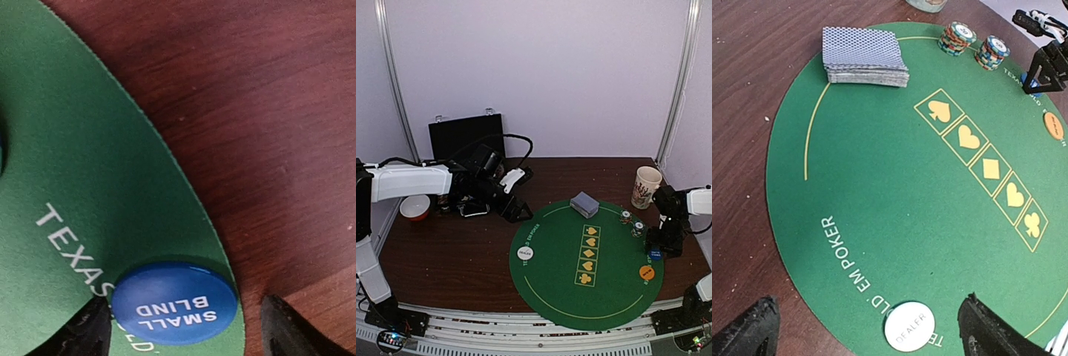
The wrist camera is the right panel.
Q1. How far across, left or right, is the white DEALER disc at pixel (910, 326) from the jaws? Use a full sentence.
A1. I need to move sideways to line up with the white DEALER disc at pixel (910, 326), and the move is 4 cm right.

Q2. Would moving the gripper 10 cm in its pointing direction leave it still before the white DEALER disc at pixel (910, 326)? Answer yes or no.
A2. No

